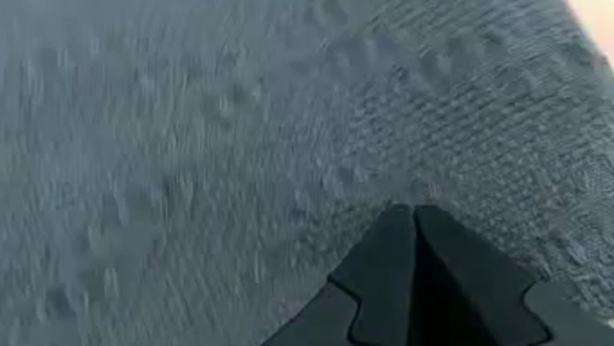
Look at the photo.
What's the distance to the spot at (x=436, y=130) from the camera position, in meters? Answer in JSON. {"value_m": 0.112}
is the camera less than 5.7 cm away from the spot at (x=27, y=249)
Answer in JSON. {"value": false}
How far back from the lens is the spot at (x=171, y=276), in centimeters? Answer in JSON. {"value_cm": 12.0}
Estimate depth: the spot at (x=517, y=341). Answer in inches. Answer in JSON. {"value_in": 2.3}
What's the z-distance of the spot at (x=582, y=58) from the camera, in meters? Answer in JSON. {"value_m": 0.108}
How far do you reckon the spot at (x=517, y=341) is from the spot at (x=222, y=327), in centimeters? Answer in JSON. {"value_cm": 6.9}
